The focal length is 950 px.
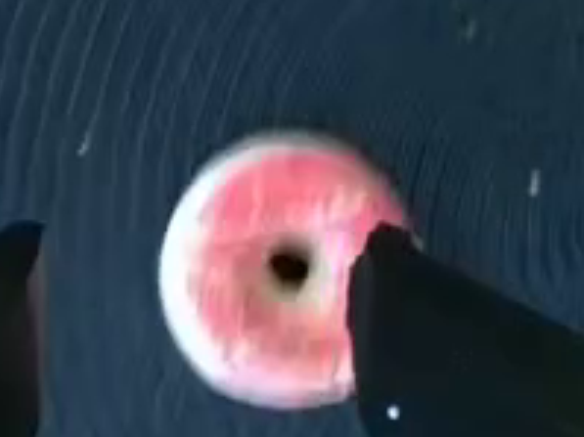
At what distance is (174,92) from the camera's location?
0.564 ft

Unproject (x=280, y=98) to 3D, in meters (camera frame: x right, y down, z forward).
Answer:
(-0.003, -0.022, 0.174)

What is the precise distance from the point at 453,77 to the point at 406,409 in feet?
0.320

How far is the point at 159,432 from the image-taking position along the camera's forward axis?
0.181 m

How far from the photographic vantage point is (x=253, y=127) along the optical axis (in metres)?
0.174

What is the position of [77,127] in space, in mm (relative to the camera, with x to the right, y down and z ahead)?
(-40, -17, 171)

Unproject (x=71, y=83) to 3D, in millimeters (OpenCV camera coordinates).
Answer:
(-40, -25, 169)

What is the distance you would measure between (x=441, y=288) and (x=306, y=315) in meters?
0.067

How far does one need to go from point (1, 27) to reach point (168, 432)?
8.1cm

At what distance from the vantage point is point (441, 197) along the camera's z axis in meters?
0.182

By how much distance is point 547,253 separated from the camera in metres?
0.189

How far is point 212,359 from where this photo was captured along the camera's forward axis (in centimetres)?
15.6

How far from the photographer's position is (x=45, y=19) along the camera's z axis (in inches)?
6.55

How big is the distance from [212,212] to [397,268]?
0.059 m

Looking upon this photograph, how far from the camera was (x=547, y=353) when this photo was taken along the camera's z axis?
81 mm

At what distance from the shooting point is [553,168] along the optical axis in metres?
0.186
